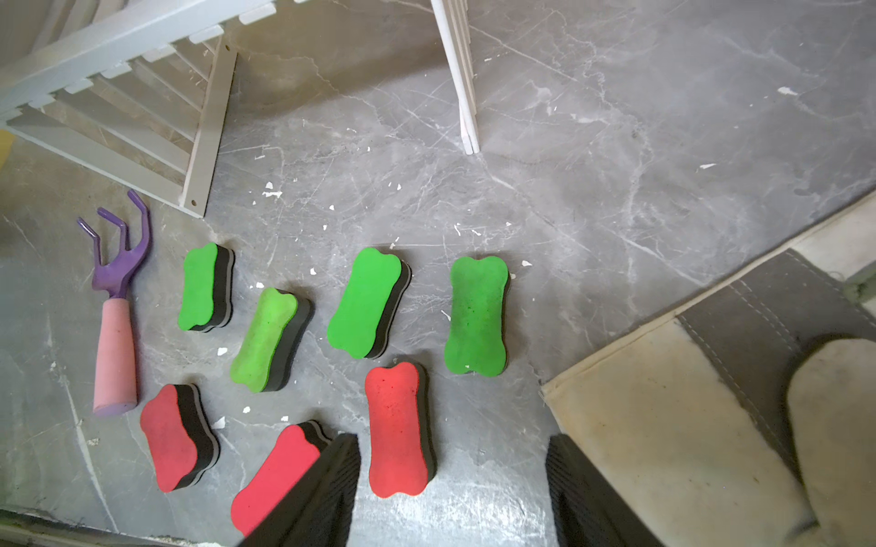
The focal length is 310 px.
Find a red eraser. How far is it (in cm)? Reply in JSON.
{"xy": [403, 460], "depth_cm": 18.6}
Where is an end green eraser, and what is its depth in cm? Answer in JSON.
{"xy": [205, 312], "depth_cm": 25.9}
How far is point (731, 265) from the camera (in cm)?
18.5
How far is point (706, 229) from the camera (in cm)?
19.3
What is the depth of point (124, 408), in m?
0.267
